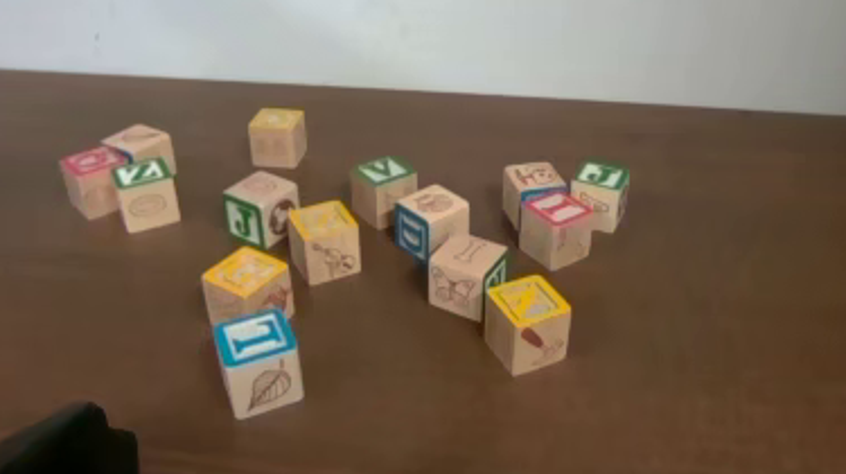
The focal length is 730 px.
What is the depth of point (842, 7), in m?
0.574
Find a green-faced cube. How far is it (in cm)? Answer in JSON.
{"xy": [603, 181], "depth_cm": 43.9}
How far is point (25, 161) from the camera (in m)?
0.499
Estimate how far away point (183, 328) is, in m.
0.360
